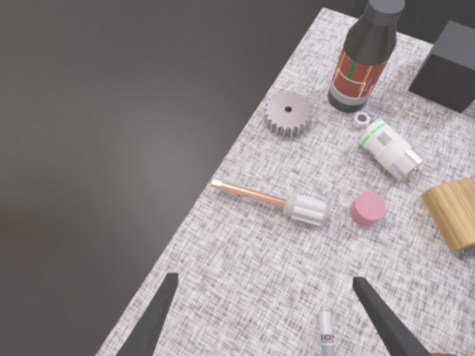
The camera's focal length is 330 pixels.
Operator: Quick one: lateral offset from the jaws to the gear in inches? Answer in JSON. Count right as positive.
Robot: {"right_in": 1.5}
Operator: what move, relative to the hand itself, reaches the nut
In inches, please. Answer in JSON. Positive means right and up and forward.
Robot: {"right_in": 5.1, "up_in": 2.3, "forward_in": 10.4}
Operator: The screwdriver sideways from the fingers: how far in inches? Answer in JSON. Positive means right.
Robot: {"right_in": 1.4}
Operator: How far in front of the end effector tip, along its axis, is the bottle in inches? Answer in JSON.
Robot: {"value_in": 8.1}
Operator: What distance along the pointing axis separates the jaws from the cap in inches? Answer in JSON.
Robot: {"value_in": 7.1}
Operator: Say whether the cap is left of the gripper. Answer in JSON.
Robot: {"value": false}
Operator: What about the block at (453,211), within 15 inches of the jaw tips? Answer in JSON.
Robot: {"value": true}
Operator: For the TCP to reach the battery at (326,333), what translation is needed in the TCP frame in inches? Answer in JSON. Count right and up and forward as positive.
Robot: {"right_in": 2.4, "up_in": -4.6, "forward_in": 4.8}
